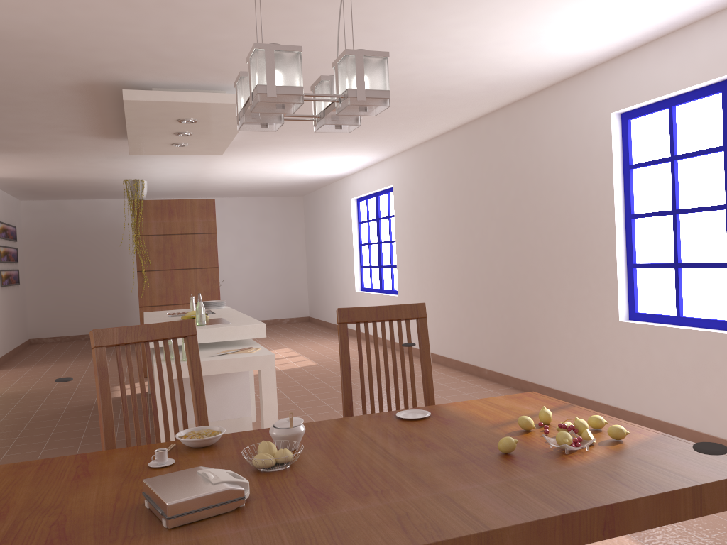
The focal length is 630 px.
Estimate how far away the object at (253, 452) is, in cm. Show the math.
Edges: (242, 456), (303, 450)
Real span ≈ 15.0 cm
Apparent span = √((303 - 242)² + (456 - 450)²) = 61 px
Distance = focal length × real span / apparent span = 630 × 15.0 / 61 = 154.9 cm
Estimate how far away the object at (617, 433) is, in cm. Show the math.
Edges: (607, 432), (629, 432)
Real span ≈ 5.7 cm
Apparent span = 629 - 607 = 22 px
Distance = focal length × real span / apparent span = 630 × 5.7 / 22 = 163.2 cm
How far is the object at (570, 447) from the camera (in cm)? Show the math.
Edges: (543, 437), (595, 441)
Real span ≈ 13.2 cm
Apparent span = √((595 - 543)² + (441 - 437)²) = 52 px
Distance = focal length × real span / apparent span = 630 × 13.2 / 52 = 159.9 cm
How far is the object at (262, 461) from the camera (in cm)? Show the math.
Edges: (252, 462), (275, 460)
Real span ≈ 5.7 cm
Apparent span = √((275 - 252)² + (462 - 460)²) = 23 px
Distance = focal length × real span / apparent span = 630 × 5.7 / 23 = 156.1 cm
